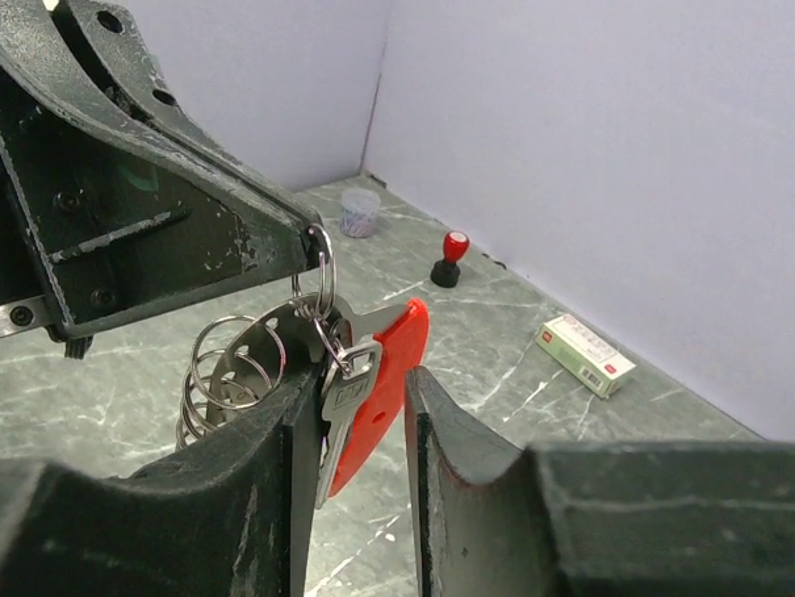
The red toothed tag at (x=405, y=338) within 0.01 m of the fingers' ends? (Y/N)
N
